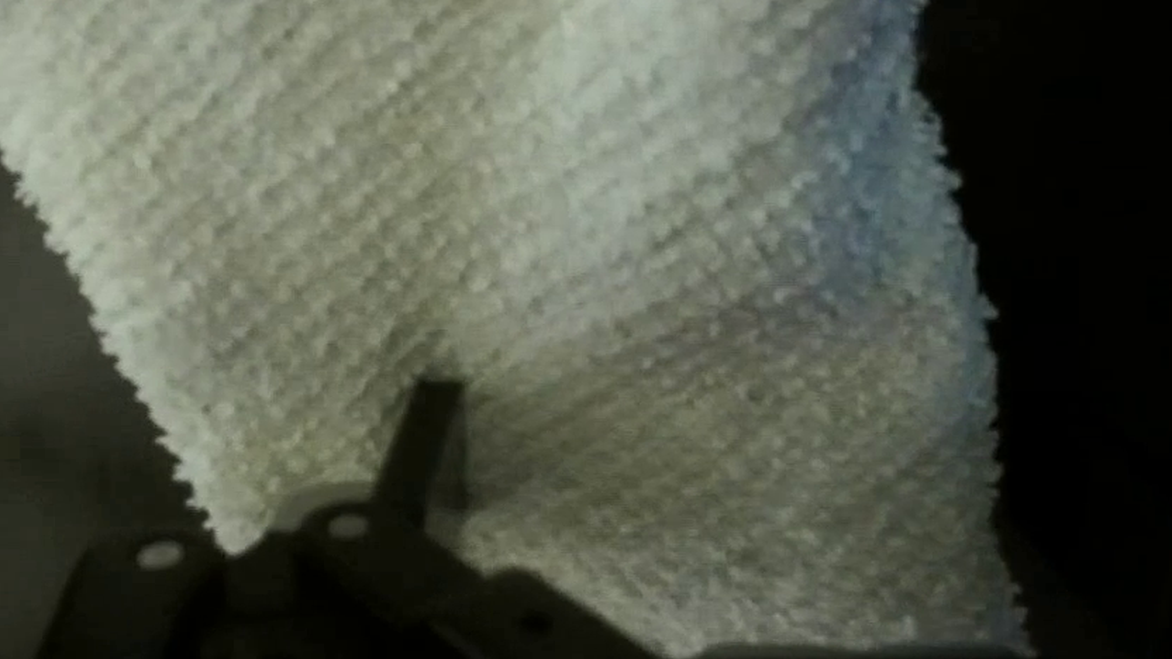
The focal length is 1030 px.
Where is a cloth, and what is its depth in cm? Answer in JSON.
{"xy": [496, 171], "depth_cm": 13.4}
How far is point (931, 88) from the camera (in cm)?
14.2
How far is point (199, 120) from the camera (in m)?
0.131
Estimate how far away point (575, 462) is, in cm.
14.8
